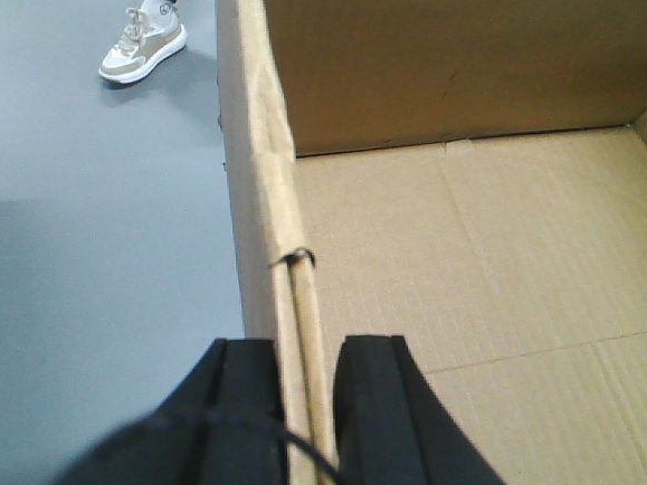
Seen from the camera, the point at x=612, y=35 lies further off than the point at x=235, y=6 by about 7 inches.
Of the point at x=269, y=53 and the carton @ x=491, y=251, the lower depth value goes to the point at x=269, y=53.
Between the point at x=515, y=149 and the point at x=536, y=370, the one more in the foreground is the point at x=536, y=370.
The point at x=383, y=21 appears at a camera distance of 10 inches.
